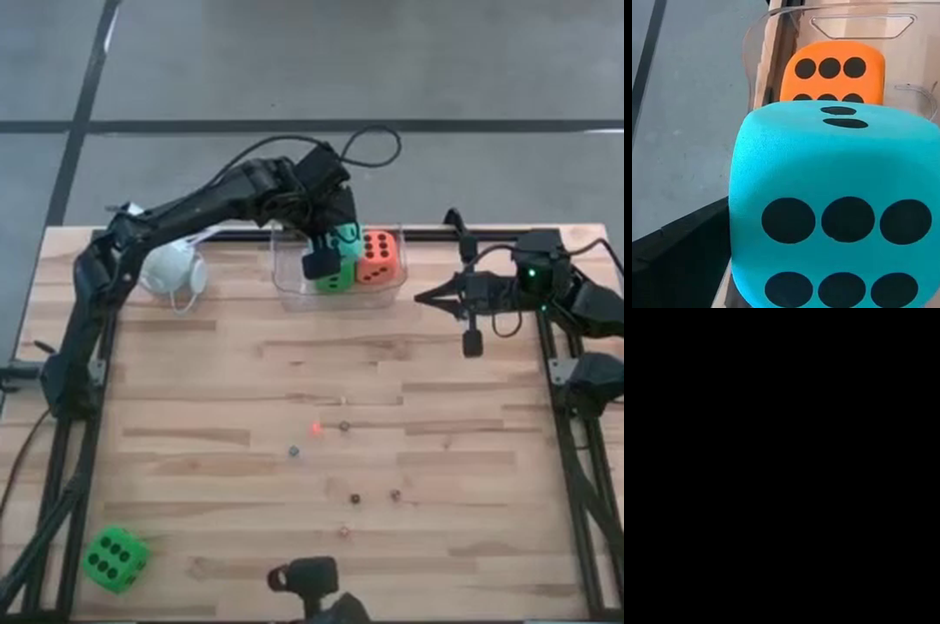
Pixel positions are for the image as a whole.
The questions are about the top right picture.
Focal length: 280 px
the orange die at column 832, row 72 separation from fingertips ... 0.129 m
